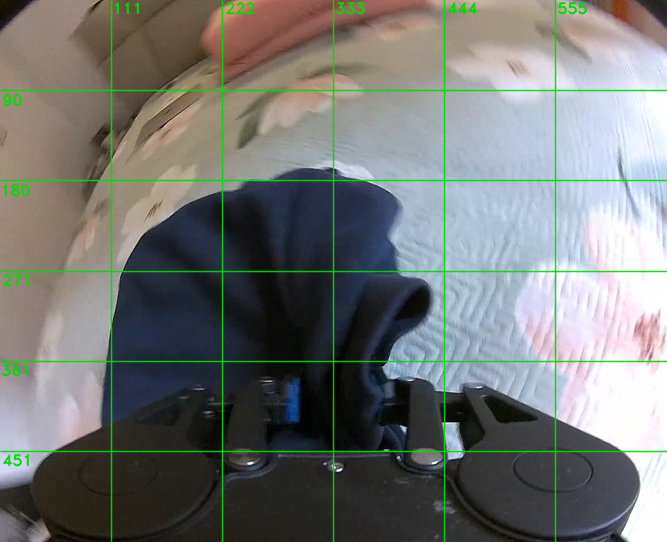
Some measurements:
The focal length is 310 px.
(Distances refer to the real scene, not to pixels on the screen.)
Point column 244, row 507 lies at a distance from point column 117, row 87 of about 165 centimetres.
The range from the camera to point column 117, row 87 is 93 centimetres.
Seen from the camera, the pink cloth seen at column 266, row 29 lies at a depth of 57 centimetres.
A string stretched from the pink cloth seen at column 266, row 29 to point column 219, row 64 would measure 16 centimetres.
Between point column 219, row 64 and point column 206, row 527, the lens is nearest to point column 206, row 527.
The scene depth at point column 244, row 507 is 4 centimetres.
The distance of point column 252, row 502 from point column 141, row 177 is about 65 centimetres.
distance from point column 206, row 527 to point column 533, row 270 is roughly 22 centimetres
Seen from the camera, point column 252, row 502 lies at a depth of 4 centimetres.
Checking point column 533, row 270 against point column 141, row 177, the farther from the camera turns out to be point column 141, row 177.
